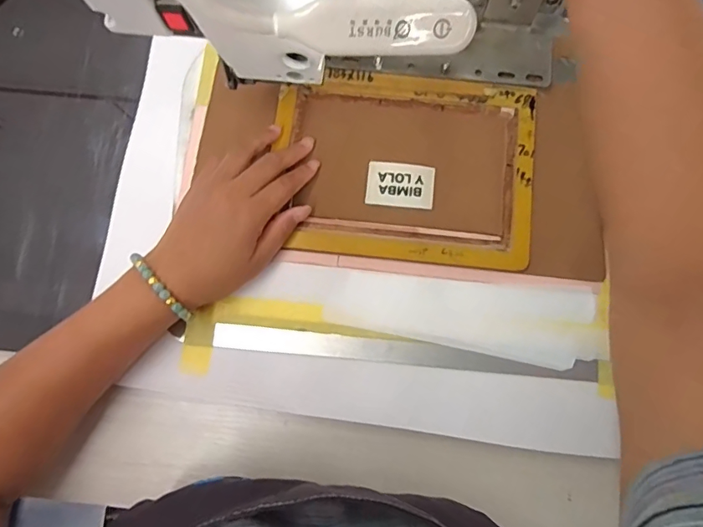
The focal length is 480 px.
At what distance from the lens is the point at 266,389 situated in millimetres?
396

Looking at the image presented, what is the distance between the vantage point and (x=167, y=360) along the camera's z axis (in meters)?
0.404

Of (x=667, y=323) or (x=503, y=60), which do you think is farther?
(x=503, y=60)

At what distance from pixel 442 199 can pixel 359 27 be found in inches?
7.56

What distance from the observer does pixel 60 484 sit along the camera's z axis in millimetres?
400

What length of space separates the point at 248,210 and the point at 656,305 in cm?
27.9

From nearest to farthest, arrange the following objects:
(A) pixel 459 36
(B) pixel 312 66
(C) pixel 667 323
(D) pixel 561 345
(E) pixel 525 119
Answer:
(C) pixel 667 323 → (A) pixel 459 36 → (B) pixel 312 66 → (D) pixel 561 345 → (E) pixel 525 119

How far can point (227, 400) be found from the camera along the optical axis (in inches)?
15.64

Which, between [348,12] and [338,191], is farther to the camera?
[338,191]

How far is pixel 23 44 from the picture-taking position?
21.96 inches

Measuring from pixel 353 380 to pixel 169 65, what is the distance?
0.345 m

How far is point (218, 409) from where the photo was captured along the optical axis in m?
0.398

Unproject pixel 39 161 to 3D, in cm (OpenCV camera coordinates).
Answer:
(-27.6, -9.1, 44.6)

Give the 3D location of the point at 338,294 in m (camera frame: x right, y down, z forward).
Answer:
(-0.010, 0.026, 0.406)

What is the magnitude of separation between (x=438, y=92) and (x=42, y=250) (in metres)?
0.370

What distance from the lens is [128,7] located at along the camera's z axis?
30.1 cm

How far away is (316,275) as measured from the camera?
40.8 cm

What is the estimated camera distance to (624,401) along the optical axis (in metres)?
0.245

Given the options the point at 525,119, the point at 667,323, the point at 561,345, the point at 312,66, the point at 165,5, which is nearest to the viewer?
the point at 667,323

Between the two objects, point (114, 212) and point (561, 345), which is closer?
point (561, 345)

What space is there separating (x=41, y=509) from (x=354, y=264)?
0.583 m

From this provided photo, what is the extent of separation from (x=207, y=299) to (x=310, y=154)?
0.151m

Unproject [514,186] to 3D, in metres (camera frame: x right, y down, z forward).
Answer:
(0.143, -0.067, 0.408)
